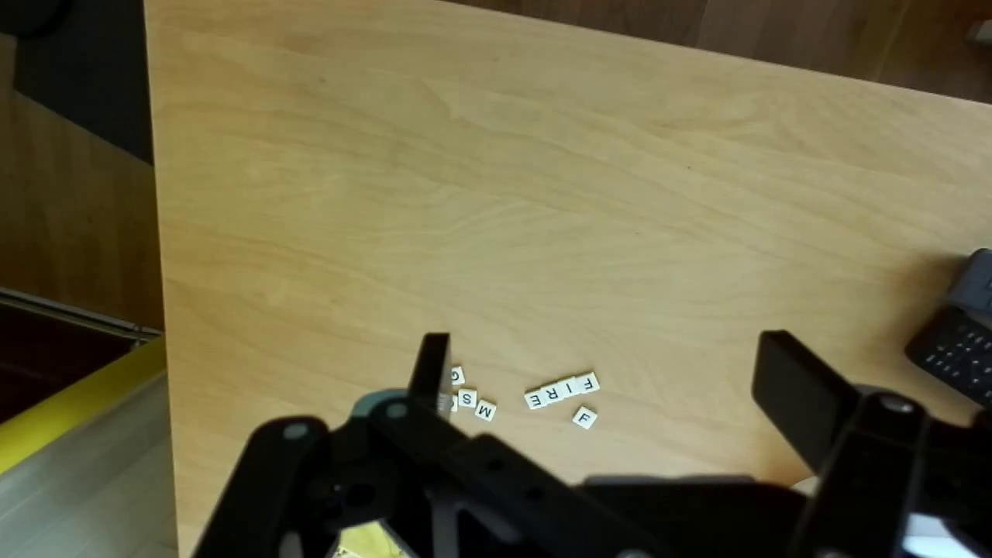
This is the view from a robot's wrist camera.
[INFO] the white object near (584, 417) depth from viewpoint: 58 cm
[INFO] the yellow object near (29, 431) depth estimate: 90 cm
